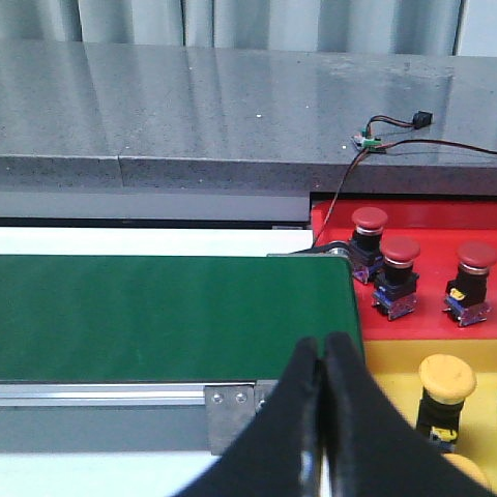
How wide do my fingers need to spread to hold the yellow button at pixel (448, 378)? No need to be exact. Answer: 4 cm
